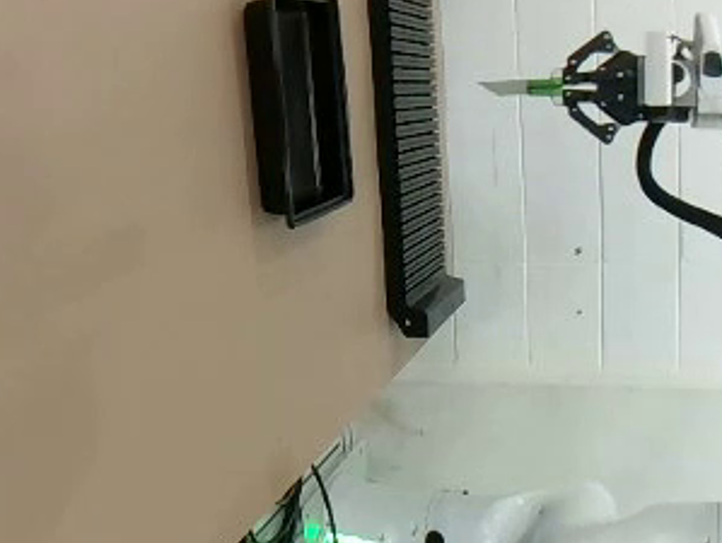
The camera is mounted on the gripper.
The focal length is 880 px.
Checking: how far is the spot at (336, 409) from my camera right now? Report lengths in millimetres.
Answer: 831 mm
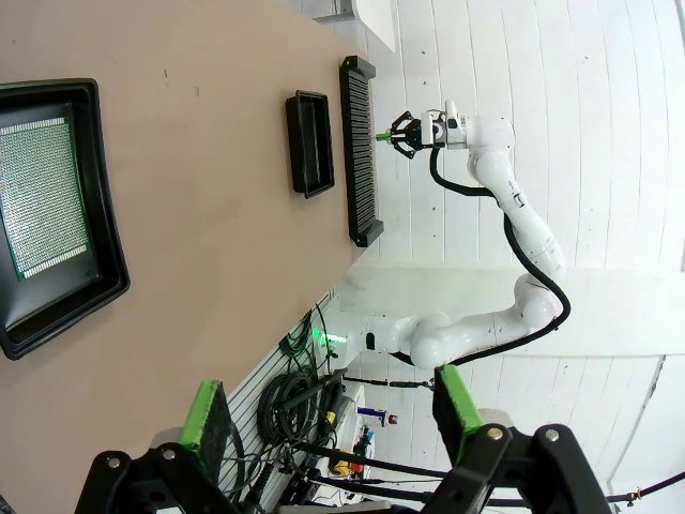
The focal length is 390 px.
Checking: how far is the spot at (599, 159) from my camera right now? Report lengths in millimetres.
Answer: 1639 mm
